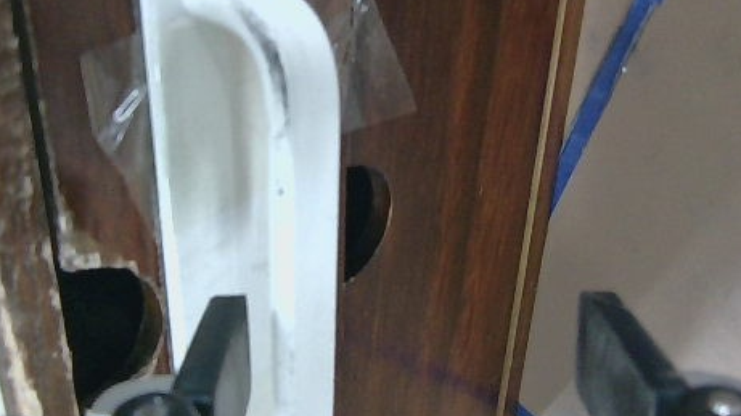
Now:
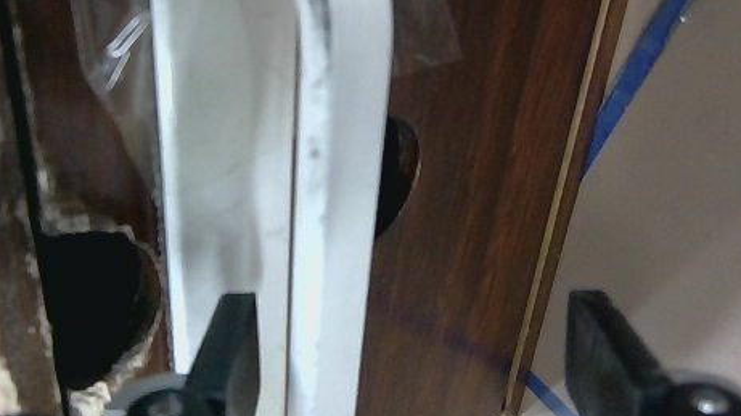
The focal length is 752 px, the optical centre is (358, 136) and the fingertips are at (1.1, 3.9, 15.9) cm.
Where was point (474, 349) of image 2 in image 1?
[459, 380]
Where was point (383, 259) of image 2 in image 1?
[362, 294]
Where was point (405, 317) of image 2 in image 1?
[389, 348]
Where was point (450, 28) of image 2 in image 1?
[405, 85]
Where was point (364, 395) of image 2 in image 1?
out of view
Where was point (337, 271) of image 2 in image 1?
[308, 292]
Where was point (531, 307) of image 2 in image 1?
[512, 339]
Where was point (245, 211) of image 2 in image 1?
[231, 247]
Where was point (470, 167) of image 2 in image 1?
[439, 208]
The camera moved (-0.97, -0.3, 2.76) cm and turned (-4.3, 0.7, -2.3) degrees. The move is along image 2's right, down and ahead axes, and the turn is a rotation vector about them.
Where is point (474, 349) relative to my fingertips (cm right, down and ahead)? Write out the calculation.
Same point in image 1: (459, 380)
Lens distortion: small
Without the rotation = (459, 380) rotated by (4.3, -0.7, 2.3) degrees = (439, 322)
Parallax in x = 439 - 474 = -35 px
Pixels from centre = 439 - 358 = 81 px
Depth = (focal length * move right - pixels from centre * move ahead) / parallax = (752 * (-0.97) - 81 * 2.76) / (-35) = (-729.44 - 223.56) / (-35) = -953 / (-35) = 27.2 cm
Right of the camera = (x - centre x) * depth / focal length = (474 - 358) * 27.2 / 752 = 4.2 cm
Down from the camera = (y - centre y) * depth / focal length = (349 - 136) * 27.2 / 752 = 7.7 cm
From the fingertips = (right, down, depth) - fingertips = (4.2, 7.7, 27.2) - (1.1, 3.9, 15.9) = (3.1, 3.8, 11.3) cm
Between the fingers? no
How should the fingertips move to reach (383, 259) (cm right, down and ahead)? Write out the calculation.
Same point in image 1: (362, 294)
Lens distortion: small
Without the rotation = (362, 294) rotated by (4.3, -0.7, 2.3) degrees = (348, 236)
Parallax in x = 348 - 383 = -35 px
Pixels from centre = 348 - 358 = -10 px
Depth = (focal length * move right - pixels from centre * move ahead) / parallax = (752 * (-0.97) - (-10) * 2.76) / (-35) = (-729.44 - (-27.6)) / (-35) = -701.84 / (-35) = 20.1 cm
Right of the camera = (x - centre x) * depth / focal length = (383 - 358) * 20.1 / 752 = 0.7 cm
Down from the camera = (y - centre y) * depth / focal length = (259 - 136) * 20.1 / 752 = 3.3 cm
From the fingertips = (right, down, depth) - fingertips = (0.7, 3.3, 20.1) - (1.1, 3.9, 15.9) = (-0.4, -0.6, 4.2) cm
Between the fingers? no
